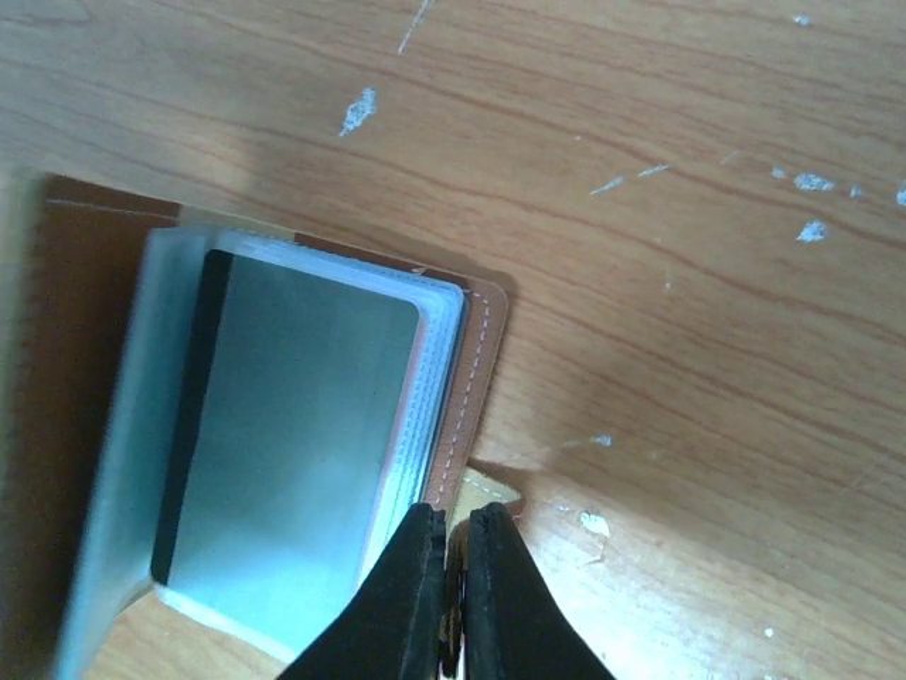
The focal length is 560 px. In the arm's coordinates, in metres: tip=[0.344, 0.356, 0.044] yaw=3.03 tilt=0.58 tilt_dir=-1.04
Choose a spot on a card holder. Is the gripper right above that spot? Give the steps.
Card holder: pixel (480, 356)
Spot straight below the gripper: (511, 479)
Error right in the image ~ -0.006 m
Error up in the image ~ 0.027 m
Image right, in the arm's axes = (cos(yaw), sin(yaw)) = (cos(3.03), sin(3.03)) = (-0.994, 0.111)
Image up, in the arm's axes = (-sin(yaw), cos(yaw)) = (-0.111, -0.994)
Move = error right * image right + error up * image up = -0.006 * (-0.994, 0.111) + 0.027 * (-0.111, -0.994) = (0.003, -0.028) m
Target = tip + move = (0.344, 0.356) + (0.003, -0.028) = (0.347, 0.328) m
Distance to move = sqrt(0.003**2 + (-0.028)**2) = 0.028 m
Lined up (within 0.02 m)? 0.028 >= 0.02, so no
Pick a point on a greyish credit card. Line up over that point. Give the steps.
Greyish credit card: pixel (305, 427)
Spot straight below the gripper: (511, 479)
Error right in the image ~ -0.048 m
Error up in the image ~ 0.011 m
Image right, in the arm's axes = (cos(yaw), sin(yaw)) = (cos(3.03), sin(3.03)) = (-0.994, 0.111)
Image up, in the arm's axes = (-sin(yaw), cos(yaw)) = (-0.111, -0.994)
Move = error right * image right + error up * image up = -0.048 * (-0.994, 0.111) + 0.011 * (-0.111, -0.994) = (0.046, -0.016) m
Target = tip + move = (0.344, 0.356) + (0.046, -0.016) = (0.390, 0.340) m
Distance to move = sqrt(0.046**2 + (-0.016)**2) = 0.049 m
Lined up before the move (within 0.02 m)? 0.049 >= 0.02, so no
